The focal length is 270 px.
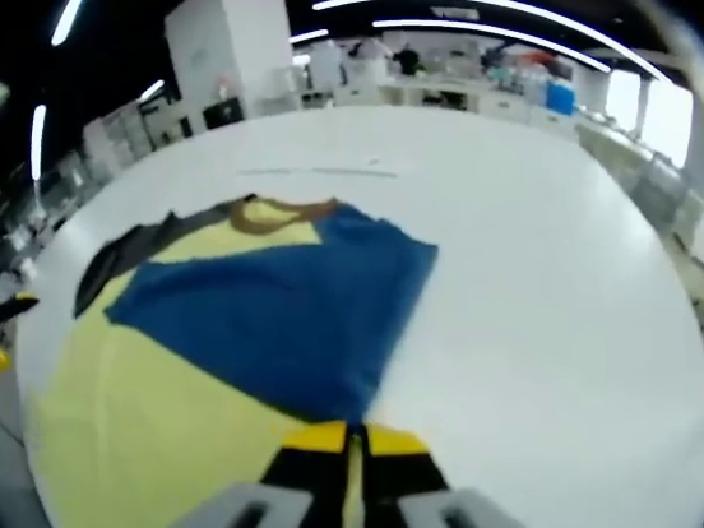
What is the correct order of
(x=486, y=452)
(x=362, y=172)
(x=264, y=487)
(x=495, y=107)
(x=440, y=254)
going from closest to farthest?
(x=264, y=487) < (x=486, y=452) < (x=440, y=254) < (x=362, y=172) < (x=495, y=107)

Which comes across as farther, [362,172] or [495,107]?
[495,107]

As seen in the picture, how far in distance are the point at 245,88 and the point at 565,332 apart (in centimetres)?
313.2

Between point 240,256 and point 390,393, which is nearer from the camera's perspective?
point 390,393

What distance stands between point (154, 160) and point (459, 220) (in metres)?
1.391

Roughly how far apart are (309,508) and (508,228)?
0.819 ft

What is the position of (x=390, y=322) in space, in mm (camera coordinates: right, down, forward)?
(23, 34, 153)

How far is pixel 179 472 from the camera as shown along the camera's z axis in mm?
93

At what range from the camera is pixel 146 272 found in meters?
0.230

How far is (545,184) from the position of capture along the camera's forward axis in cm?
28.3

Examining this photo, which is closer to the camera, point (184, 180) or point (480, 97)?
point (184, 180)

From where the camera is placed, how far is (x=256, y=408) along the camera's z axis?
124 millimetres

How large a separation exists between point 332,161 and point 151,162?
1.174 meters

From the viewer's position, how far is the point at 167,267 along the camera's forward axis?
22.8 centimetres

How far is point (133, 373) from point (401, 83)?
97.39 inches

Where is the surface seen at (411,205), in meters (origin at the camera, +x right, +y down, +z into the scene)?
(0.059, -0.059, 0.259)

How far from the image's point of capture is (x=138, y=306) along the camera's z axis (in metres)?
0.196

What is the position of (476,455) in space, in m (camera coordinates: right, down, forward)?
(0.060, 0.088, 0.092)

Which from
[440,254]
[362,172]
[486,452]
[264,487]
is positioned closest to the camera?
[264,487]

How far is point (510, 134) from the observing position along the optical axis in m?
0.466

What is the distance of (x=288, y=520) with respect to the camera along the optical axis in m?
0.039

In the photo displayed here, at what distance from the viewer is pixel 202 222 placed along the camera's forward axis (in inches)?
11.80

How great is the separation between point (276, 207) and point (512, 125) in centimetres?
63.1
